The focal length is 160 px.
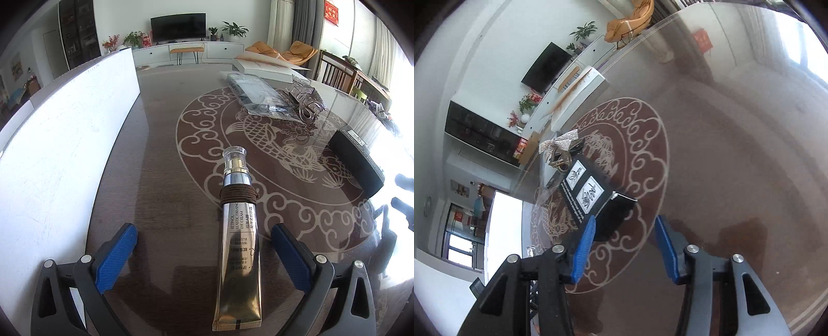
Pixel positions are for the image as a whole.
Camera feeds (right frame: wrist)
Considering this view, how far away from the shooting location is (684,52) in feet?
0.628

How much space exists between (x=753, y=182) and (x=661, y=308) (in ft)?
0.416

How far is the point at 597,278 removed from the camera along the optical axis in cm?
15.3

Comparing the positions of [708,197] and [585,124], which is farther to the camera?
[585,124]

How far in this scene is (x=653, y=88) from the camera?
206 millimetres

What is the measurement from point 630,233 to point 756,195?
120mm

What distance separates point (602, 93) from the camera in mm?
315

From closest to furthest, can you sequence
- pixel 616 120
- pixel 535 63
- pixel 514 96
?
pixel 616 120 → pixel 535 63 → pixel 514 96

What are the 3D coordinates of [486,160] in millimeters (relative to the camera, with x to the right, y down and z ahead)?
(-3963, -494, 3327)

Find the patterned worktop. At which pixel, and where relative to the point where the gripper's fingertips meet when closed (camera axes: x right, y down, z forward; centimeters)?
(725, 168), offset (8.1, -4.4, -1.8)

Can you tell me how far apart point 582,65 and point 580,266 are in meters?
2.760

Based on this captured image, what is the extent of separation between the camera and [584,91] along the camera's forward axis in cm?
35.7

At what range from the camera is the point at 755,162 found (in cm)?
9.4

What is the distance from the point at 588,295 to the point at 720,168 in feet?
0.642

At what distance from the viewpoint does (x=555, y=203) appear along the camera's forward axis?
27.3 cm

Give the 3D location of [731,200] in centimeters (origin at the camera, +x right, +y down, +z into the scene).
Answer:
(8.1, 1.8, 10.0)

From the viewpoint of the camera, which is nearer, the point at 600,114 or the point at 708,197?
the point at 708,197

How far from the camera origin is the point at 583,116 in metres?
0.333
